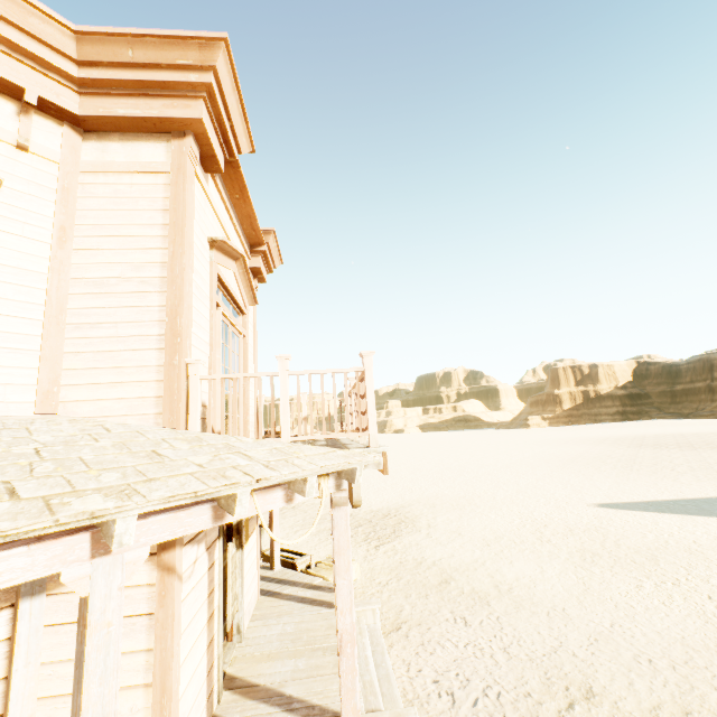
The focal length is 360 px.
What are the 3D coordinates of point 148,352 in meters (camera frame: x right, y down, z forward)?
(-2.18, -0.06, 3.73)

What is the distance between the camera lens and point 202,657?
398 cm

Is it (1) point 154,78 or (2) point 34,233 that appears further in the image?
(1) point 154,78

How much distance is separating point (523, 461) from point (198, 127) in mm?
31284

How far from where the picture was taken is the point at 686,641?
18.6 ft

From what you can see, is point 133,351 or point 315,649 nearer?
point 133,351

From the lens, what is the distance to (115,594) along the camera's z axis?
6.79ft

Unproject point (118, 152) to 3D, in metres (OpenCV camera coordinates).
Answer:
(-2.76, -2.36, 4.11)

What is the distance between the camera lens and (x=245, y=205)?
6352 millimetres

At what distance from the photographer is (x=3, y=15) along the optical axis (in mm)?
3385

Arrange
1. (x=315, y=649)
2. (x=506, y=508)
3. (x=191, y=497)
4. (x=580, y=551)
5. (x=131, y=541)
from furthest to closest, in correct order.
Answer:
(x=506, y=508) → (x=580, y=551) → (x=315, y=649) → (x=191, y=497) → (x=131, y=541)

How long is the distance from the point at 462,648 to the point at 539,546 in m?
5.53

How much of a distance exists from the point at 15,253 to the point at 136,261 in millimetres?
1012

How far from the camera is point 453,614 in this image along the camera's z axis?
6.90m

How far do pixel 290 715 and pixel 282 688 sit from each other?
49cm

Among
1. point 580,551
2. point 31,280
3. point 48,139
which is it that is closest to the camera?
point 31,280

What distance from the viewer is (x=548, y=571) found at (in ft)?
27.8

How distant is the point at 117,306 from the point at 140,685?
140 inches

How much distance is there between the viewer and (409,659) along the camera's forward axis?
568 centimetres

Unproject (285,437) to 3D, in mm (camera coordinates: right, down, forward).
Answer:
(-769, 828, 3758)

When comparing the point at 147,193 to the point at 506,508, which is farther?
the point at 506,508

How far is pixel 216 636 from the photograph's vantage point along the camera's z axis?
451 cm

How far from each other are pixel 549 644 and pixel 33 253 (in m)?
8.81
